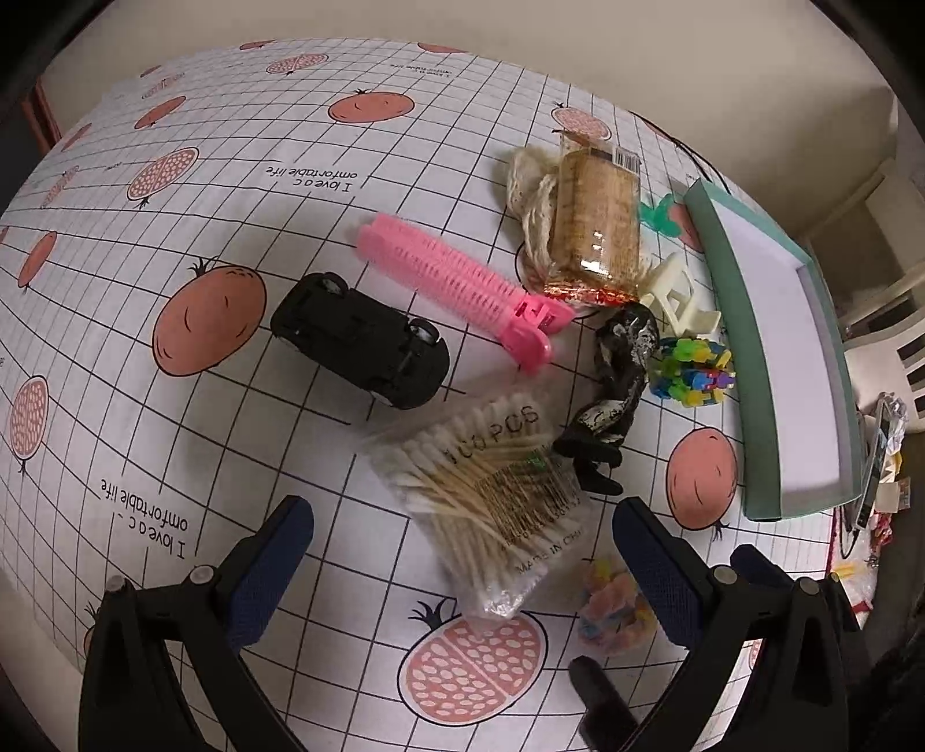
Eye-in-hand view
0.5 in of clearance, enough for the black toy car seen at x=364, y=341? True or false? False.
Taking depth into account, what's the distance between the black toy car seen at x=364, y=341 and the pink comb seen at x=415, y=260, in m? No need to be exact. 0.05 m.
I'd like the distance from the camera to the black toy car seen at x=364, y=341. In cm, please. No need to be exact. 13 cm.
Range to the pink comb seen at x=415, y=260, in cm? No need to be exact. 15 cm.
